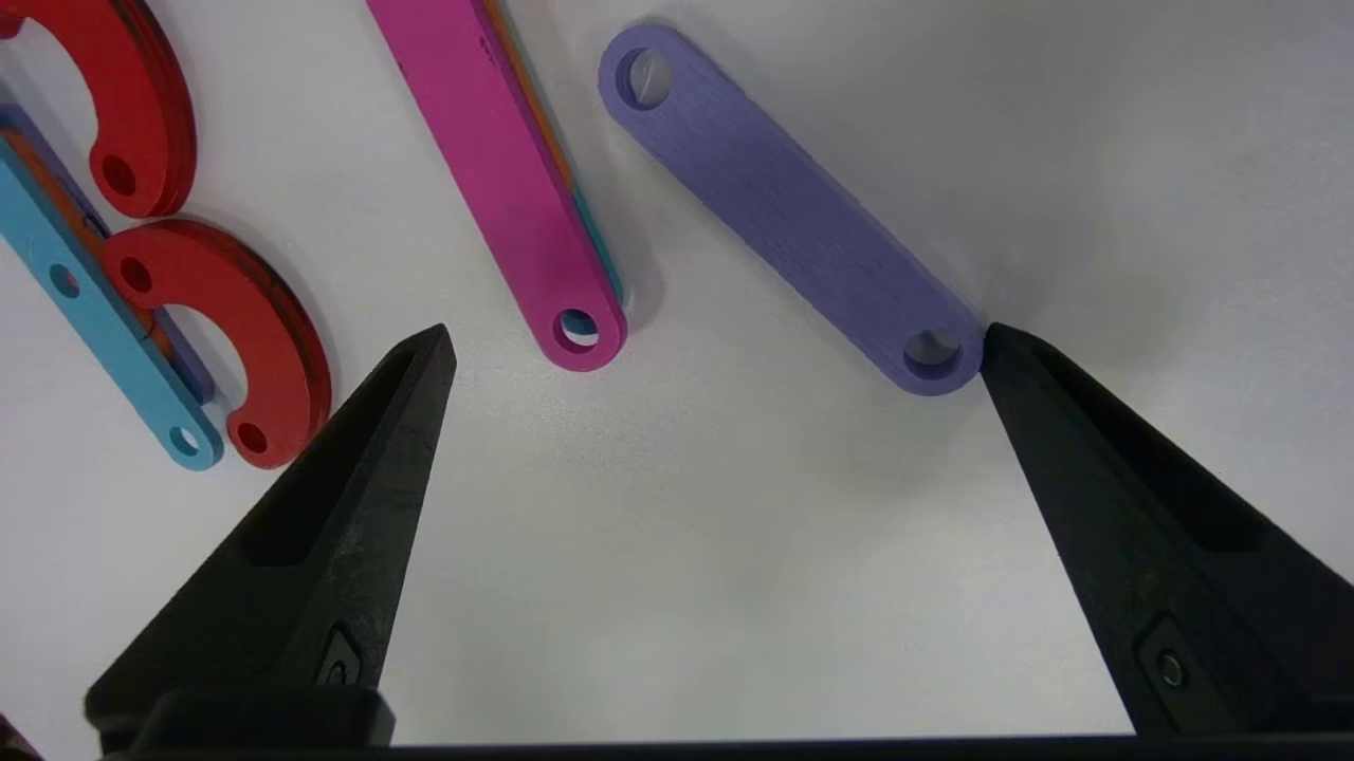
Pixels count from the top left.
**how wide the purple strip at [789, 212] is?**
1.9 centimetres.

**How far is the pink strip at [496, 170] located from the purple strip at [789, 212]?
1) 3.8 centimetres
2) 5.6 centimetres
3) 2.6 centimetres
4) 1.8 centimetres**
2

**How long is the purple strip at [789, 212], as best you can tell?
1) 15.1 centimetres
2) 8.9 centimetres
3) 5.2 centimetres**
2

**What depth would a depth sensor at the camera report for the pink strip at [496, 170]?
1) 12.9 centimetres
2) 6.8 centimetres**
1

